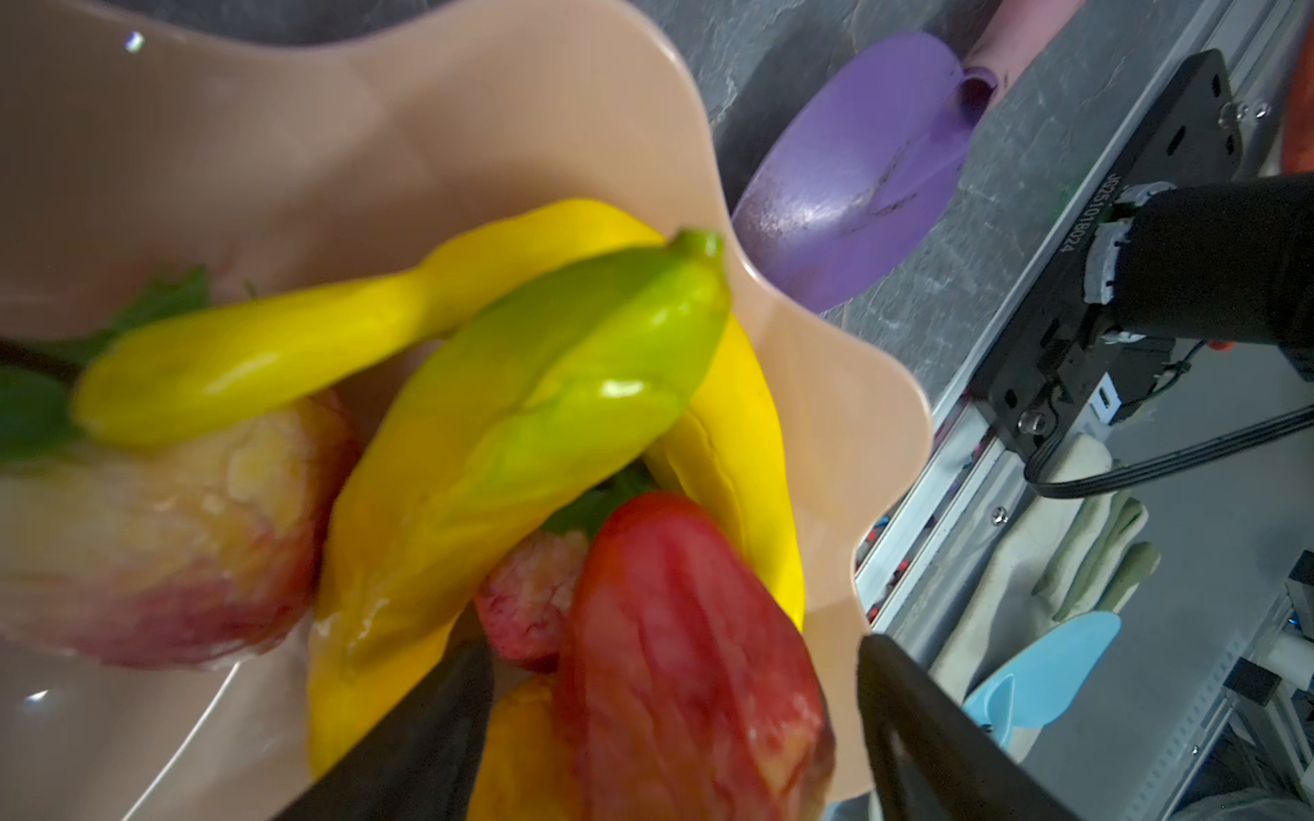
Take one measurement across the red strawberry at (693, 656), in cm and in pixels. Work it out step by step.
Actual size ≈ 4.7 cm
Endpoints: (562, 656), (809, 656)
Size in the image = 809 - 562 = 247 px
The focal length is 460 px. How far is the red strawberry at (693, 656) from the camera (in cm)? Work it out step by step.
Distance = focal length * actual size / size in the image = 460 * 4.7 / 247 = 8.8 cm
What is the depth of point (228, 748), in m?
0.124
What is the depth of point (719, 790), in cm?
7.2
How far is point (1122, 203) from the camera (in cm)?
21.1
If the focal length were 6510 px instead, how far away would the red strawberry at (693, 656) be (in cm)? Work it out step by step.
Distance = focal length * actual size / size in the image = 6510 * 4.7 / 247 = 123.9 cm
